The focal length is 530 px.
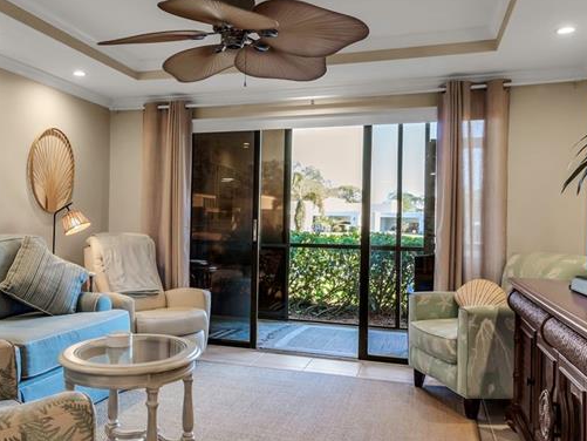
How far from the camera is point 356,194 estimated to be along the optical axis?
15.9ft

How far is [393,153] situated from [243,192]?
138cm

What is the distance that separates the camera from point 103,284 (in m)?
4.05

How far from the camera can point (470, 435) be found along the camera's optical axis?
3112 mm

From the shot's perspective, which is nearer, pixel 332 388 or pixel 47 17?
pixel 47 17

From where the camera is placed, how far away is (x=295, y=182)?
5038 millimetres

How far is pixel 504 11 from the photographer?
3263mm

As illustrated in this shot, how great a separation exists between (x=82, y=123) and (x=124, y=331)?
82.1 inches

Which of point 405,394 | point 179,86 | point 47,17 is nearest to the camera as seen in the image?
point 47,17

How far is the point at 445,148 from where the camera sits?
4.32 m

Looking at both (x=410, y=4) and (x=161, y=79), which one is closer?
(x=410, y=4)

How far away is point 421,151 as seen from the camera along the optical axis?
15.3 feet

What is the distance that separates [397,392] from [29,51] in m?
3.49

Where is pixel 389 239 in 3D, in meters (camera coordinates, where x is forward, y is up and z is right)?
(4.76, -0.17, 0.79)

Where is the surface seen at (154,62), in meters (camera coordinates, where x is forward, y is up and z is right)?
(4.23, 1.28, -1.15)

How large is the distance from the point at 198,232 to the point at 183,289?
795mm

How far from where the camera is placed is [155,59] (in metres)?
4.15

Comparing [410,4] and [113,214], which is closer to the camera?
[410,4]

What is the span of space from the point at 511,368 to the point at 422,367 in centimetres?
58

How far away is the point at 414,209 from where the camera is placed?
4684mm

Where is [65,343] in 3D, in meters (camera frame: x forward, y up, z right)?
(2.88, -0.70, -1.31)

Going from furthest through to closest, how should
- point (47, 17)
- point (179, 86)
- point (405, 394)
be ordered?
point (179, 86) > point (405, 394) > point (47, 17)

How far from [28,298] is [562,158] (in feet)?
12.7
